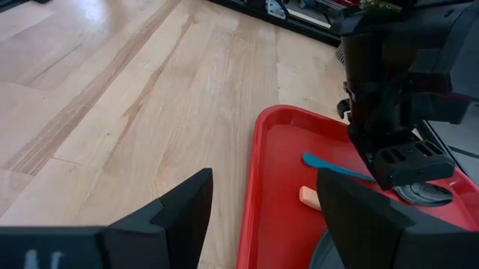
The gap between the jaw tips and the tray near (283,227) is about 148 millimetres.
